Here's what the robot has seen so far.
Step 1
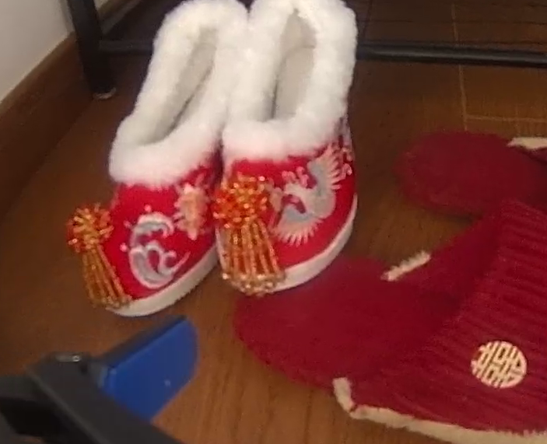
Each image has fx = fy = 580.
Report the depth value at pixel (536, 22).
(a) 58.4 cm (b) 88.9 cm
(a)
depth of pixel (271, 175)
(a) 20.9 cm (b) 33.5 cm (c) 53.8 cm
(b)
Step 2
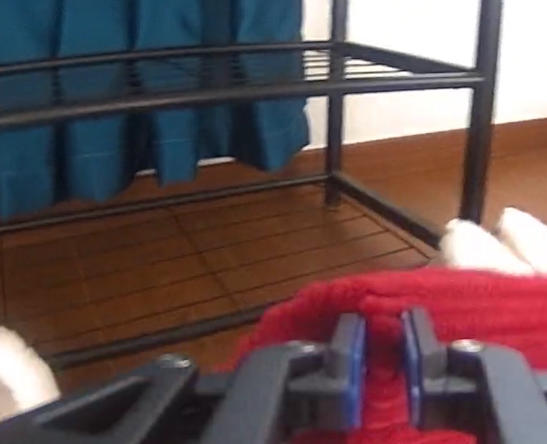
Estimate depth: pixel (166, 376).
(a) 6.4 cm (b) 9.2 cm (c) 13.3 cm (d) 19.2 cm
(b)
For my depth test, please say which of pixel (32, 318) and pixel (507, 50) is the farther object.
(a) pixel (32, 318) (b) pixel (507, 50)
(b)
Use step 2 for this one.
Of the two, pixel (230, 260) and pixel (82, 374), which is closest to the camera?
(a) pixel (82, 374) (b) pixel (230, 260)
(a)
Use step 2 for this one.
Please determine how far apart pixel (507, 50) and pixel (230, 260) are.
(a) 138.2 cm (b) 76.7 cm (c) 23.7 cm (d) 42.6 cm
(b)
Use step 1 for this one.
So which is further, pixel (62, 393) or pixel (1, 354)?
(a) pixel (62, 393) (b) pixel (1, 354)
(b)
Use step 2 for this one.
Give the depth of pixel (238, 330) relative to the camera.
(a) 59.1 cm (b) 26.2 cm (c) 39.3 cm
(a)
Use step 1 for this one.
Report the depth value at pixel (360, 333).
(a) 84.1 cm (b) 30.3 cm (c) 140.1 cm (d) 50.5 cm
(b)
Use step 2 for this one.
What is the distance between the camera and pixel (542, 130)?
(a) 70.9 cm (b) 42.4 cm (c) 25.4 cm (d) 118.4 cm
(d)
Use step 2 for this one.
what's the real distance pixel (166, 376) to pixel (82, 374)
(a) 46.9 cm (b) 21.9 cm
(a)
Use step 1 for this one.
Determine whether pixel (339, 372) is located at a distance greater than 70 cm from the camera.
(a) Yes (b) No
(b)
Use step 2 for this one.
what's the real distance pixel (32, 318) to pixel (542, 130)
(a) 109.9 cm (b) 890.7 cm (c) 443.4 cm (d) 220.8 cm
(a)
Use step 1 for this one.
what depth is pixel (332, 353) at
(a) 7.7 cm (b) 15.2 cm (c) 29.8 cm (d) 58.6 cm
(c)
